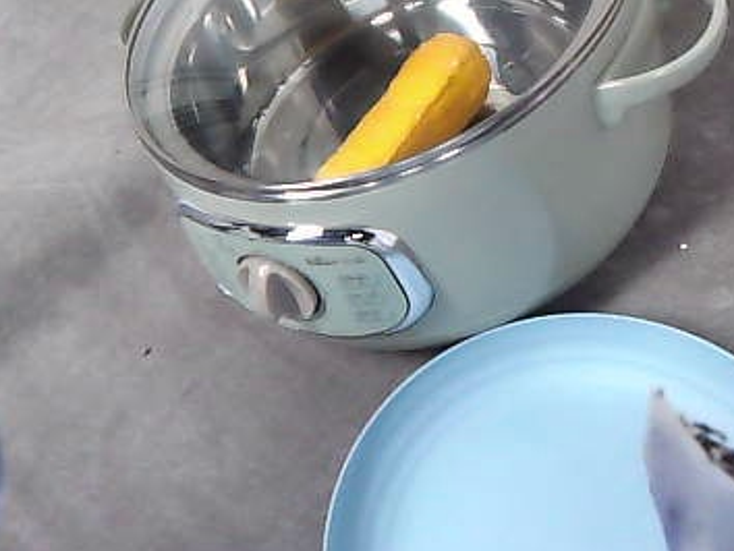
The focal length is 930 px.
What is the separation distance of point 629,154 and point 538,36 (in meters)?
0.11

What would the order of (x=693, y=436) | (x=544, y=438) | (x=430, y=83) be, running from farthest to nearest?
(x=430, y=83) → (x=544, y=438) → (x=693, y=436)

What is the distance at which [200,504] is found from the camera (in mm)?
454

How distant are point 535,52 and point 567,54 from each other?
0.14 m

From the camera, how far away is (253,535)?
0.43m

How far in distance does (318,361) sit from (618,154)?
0.600 feet

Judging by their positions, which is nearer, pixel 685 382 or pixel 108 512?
pixel 685 382

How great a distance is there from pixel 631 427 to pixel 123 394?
268 millimetres

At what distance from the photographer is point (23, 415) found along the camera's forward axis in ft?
1.72

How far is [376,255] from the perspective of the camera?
0.37 metres

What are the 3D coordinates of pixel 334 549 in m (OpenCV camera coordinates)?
(-0.014, 0.116, 0.397)

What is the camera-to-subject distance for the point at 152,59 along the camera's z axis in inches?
17.98

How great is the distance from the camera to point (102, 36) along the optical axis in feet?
2.39

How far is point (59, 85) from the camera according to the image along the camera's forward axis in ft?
2.32

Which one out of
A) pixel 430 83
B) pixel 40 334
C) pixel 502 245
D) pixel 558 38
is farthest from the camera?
pixel 40 334

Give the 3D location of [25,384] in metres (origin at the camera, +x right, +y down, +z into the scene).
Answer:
(-0.198, 0.063, 0.537)

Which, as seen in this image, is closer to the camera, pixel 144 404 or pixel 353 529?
pixel 353 529

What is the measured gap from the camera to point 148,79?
448 millimetres

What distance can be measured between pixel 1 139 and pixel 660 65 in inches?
19.55

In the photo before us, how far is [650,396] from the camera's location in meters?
0.40

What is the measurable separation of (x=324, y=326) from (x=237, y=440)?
0.09 m

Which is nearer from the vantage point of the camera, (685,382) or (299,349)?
(685,382)

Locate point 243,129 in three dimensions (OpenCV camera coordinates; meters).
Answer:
(-0.064, -0.076, 0.479)
